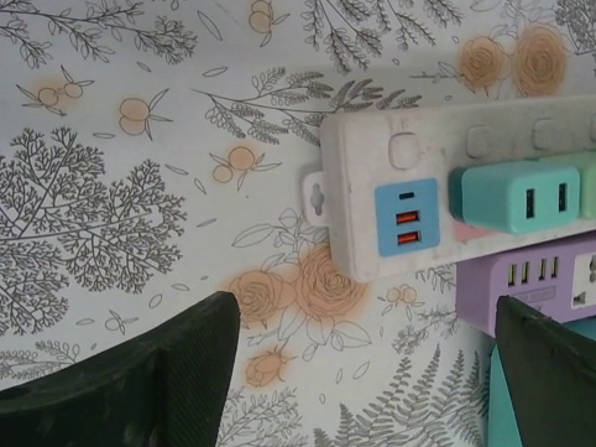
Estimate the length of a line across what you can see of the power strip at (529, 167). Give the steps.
Real size ≈ 7.7 cm
Endpoints: (524, 100), (535, 243)
Apparent size = √((535 - 524)² + (243 - 100)²) = 143 px
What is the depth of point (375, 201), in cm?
22.1
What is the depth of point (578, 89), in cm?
29.6
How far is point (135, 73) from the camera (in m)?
0.197
